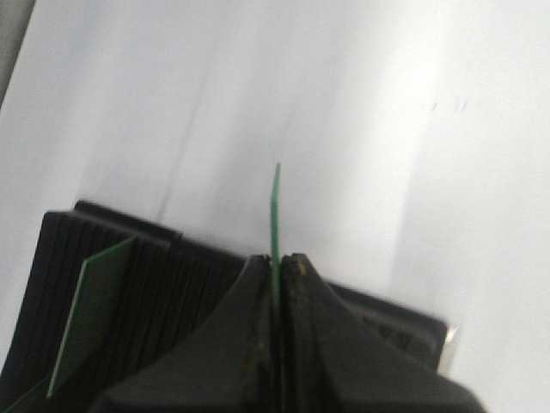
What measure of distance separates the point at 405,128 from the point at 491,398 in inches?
6.17

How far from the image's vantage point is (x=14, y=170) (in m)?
0.352

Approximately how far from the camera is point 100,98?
34.0 centimetres

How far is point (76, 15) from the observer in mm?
362

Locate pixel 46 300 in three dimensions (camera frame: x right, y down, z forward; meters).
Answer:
(-0.150, 0.074, 0.278)

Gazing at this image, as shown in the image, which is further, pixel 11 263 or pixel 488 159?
pixel 11 263

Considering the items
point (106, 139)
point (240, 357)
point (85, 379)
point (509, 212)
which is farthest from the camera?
point (106, 139)

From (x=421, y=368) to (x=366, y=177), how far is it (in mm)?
204

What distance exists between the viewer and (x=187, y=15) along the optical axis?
1.075ft

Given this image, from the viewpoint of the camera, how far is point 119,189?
31.9 cm

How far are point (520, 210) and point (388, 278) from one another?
82 mm

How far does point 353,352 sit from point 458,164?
0.672ft

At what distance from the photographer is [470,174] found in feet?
0.812

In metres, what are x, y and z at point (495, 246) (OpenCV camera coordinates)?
(0.122, 0.033, 0.237)

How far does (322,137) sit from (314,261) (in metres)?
0.081

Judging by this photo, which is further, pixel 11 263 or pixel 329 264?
pixel 11 263

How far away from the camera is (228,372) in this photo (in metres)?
0.064

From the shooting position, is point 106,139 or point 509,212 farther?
point 106,139

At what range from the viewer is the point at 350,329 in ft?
0.273

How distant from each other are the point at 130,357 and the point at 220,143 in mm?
149

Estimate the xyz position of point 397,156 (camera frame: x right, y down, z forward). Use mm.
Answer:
(75, -19, 262)

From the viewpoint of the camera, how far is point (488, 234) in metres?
0.239

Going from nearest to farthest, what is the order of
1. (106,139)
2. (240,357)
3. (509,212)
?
(240,357) < (509,212) < (106,139)
